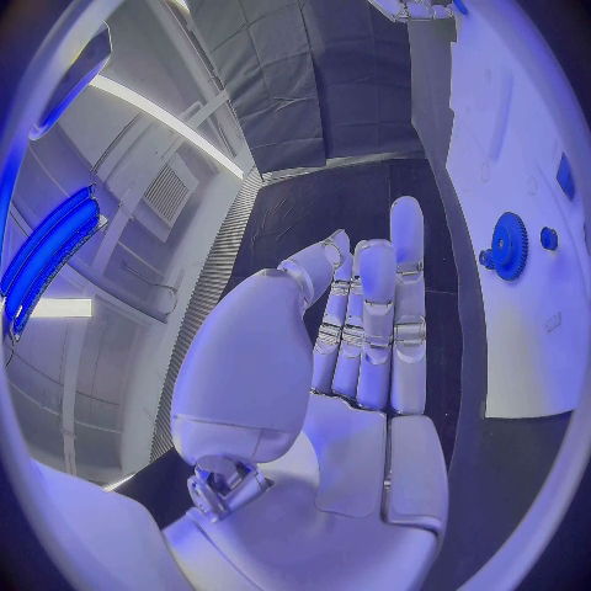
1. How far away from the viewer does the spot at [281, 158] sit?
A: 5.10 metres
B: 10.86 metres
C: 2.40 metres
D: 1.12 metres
D
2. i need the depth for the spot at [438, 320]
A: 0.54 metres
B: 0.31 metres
A
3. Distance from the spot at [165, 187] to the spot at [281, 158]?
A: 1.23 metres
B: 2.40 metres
A
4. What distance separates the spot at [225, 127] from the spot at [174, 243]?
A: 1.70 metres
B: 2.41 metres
A
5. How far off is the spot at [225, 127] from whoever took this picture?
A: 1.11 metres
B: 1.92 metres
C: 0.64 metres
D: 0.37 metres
B
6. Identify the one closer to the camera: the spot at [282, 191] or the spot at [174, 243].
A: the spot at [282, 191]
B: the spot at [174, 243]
A
